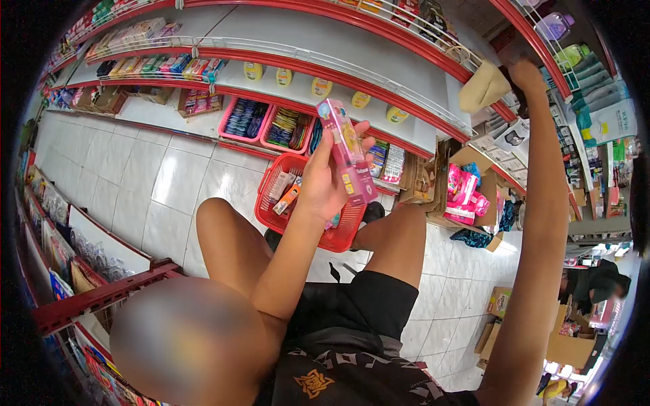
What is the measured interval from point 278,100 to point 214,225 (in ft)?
1.52

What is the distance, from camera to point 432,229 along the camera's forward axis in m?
1.16

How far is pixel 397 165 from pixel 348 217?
344 millimetres

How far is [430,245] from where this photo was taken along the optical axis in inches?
45.20

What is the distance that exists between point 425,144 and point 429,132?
0.06 m

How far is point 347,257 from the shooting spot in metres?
1.01

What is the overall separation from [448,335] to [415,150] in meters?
1.37

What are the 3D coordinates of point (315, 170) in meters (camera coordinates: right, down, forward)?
(-0.019, -0.045, 0.277)

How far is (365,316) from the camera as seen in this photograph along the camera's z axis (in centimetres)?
41.9

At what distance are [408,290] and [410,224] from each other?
17.5 cm

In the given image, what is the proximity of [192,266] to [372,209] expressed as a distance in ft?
3.06

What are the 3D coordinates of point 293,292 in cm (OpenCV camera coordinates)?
(-6.2, 15.3, 33.3)

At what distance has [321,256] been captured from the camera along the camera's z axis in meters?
0.96

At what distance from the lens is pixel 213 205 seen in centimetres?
41.3

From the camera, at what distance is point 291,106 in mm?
629

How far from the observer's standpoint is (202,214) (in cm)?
40.1

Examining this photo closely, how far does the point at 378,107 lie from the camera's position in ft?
2.22

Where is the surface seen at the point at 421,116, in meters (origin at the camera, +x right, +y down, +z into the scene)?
(0.264, -0.252, 0.517)
